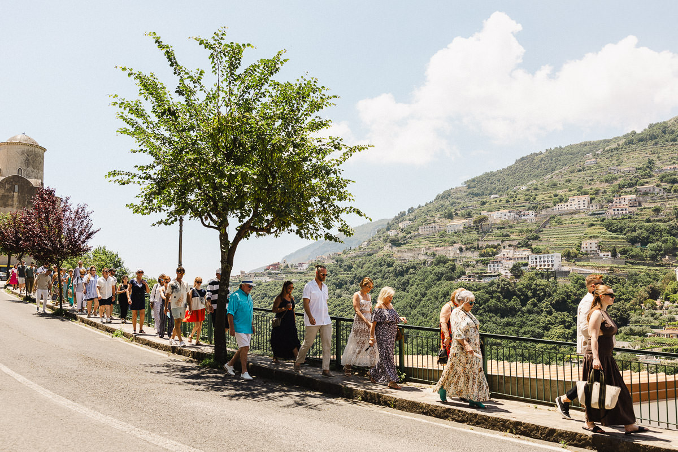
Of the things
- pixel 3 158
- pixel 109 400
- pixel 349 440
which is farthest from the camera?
pixel 3 158

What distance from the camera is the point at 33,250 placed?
19.5 meters

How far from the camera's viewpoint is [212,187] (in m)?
9.48

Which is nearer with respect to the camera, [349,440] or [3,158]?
[349,440]

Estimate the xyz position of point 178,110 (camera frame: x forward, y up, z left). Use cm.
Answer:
(1047, 253, 352)

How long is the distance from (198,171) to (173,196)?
0.90m

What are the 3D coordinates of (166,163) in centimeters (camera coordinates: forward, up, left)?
(1009, 132, 365)

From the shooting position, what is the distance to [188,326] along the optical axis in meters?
15.9

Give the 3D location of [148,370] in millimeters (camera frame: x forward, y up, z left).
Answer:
(8930, -2699, 3566)

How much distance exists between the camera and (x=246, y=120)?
9.71 metres

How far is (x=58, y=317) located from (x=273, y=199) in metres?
12.2

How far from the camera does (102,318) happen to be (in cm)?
1622

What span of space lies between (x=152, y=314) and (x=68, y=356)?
18.9 ft

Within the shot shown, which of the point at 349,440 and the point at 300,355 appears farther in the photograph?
the point at 300,355

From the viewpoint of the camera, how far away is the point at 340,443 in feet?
17.1

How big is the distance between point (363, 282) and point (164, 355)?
5447 millimetres

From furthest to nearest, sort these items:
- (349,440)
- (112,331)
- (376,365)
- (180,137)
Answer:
(112,331)
(180,137)
(376,365)
(349,440)

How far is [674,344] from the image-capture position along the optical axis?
7119cm

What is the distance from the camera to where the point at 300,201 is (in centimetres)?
1005

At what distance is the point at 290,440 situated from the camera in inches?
205

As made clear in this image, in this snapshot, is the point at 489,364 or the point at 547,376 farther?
the point at 547,376

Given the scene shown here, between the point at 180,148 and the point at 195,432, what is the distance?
6535mm

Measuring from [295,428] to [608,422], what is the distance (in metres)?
3.62
